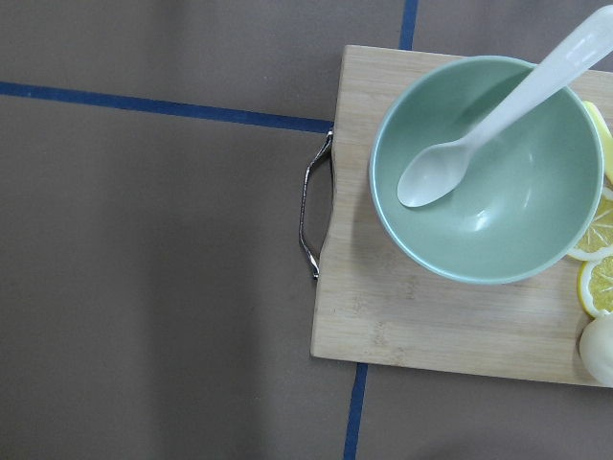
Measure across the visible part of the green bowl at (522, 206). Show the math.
Actual size: about 13.5 cm
Edges: (392, 106), (581, 235)
Size in the image = sqrt((581 - 392)^2 + (235 - 106)^2) = 229 px
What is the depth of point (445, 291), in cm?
34.0
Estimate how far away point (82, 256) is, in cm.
35.7
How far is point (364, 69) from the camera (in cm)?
33.1
